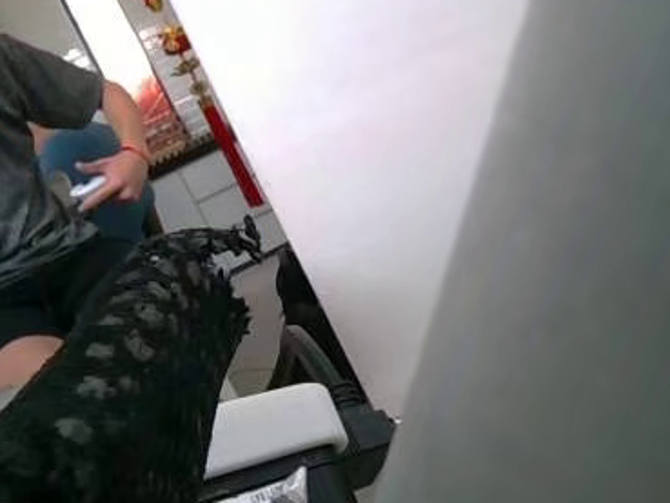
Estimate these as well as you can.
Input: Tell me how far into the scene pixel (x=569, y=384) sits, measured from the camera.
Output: I'd say 9.9 cm.
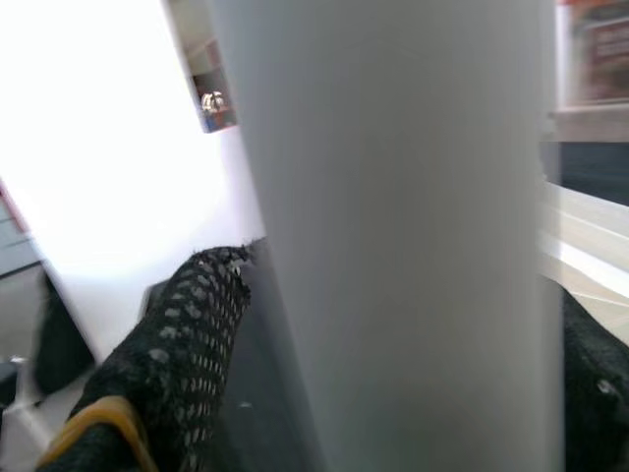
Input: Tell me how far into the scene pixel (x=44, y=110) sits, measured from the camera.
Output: I'd say 73.9 cm.
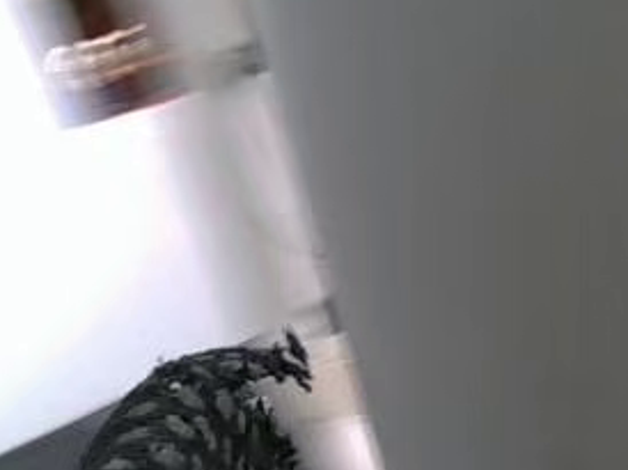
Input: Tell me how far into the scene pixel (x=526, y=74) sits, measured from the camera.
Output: I'd say 4.6 cm.
